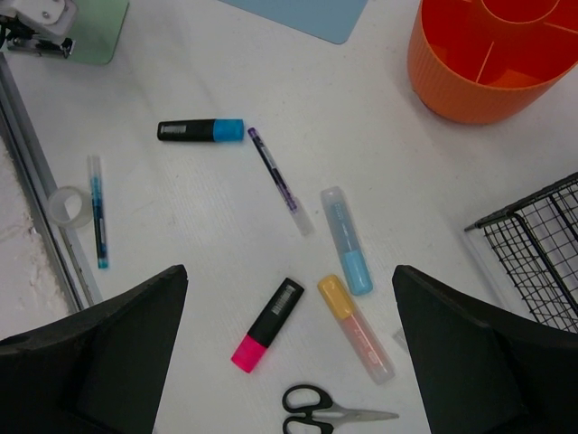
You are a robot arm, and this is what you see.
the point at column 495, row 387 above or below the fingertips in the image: Below.
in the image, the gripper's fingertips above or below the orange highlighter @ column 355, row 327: Above.
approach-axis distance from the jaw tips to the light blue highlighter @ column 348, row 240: 6.0 inches.
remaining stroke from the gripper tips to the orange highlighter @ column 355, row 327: 3.0 inches.
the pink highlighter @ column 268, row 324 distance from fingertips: 9.3 inches.
